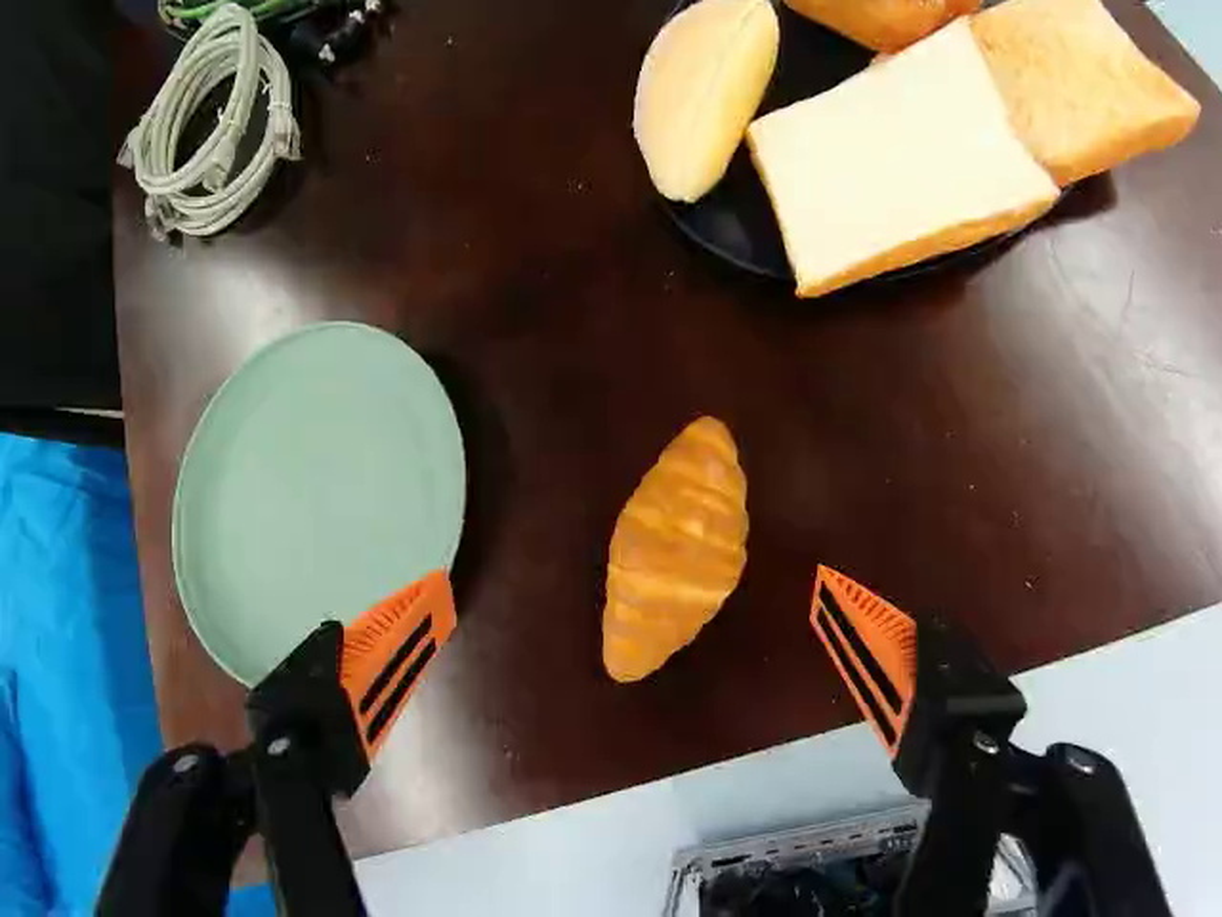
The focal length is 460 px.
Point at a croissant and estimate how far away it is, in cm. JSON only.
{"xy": [678, 549], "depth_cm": 21.4}
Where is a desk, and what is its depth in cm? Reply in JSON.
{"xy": [573, 746], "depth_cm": 26.1}
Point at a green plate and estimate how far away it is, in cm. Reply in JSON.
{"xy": [323, 501], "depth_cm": 32.2}
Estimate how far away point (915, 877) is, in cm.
8.0
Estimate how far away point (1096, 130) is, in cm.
19.8
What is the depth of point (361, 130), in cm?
37.0
